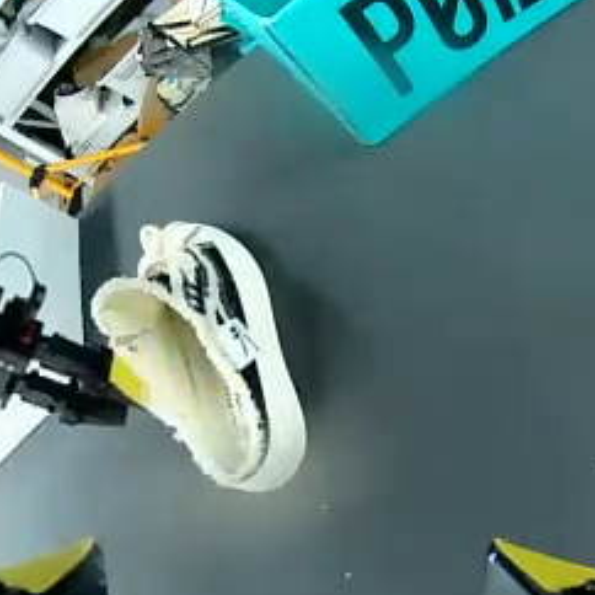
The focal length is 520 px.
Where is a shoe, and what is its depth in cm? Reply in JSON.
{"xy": [207, 365], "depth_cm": 37.2}
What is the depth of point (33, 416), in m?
0.600
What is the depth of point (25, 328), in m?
0.282
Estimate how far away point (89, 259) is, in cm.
65.3
